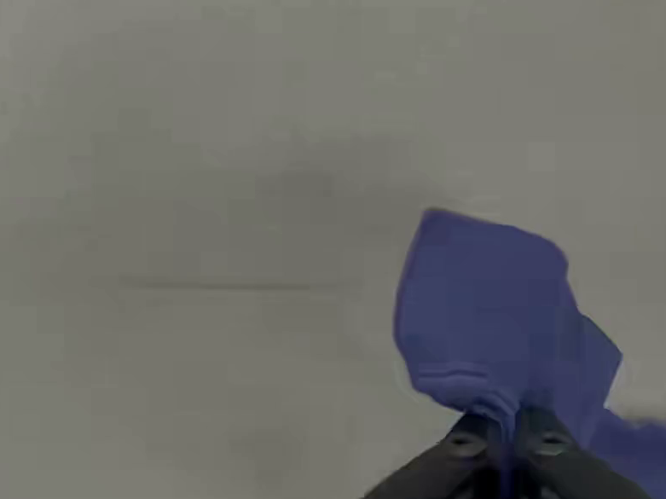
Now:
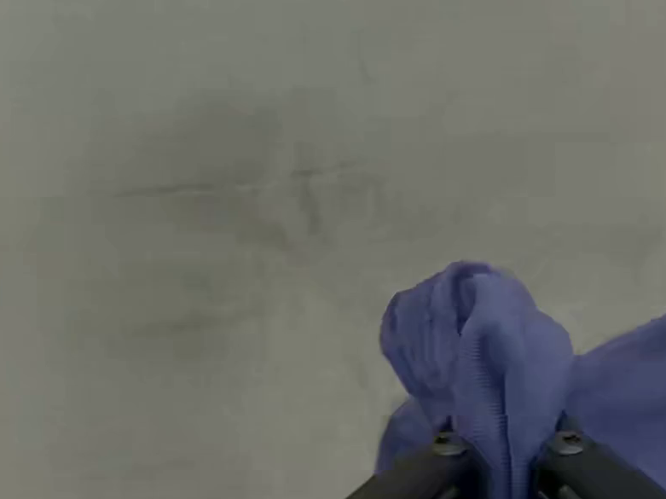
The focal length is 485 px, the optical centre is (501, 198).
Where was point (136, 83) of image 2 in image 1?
[210, 144]
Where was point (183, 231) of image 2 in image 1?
[246, 331]
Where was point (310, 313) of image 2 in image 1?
[386, 451]
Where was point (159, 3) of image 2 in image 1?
[247, 54]
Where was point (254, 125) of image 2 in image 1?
[341, 215]
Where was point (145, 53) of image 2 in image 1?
[225, 110]
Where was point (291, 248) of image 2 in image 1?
[371, 371]
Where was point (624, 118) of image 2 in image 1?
out of view
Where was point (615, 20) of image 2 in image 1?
out of view
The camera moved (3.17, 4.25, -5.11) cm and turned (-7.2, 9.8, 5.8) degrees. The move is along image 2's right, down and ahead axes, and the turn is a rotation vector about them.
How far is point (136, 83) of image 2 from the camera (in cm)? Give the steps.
Same point in image 1: (210, 144)
Lens distortion: too large to triangulate
Depth ~ 32.3 cm
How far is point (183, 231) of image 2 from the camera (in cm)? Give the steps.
Same point in image 1: (246, 331)
Lens distortion: too large to triangulate
Depth ~ 28.9 cm
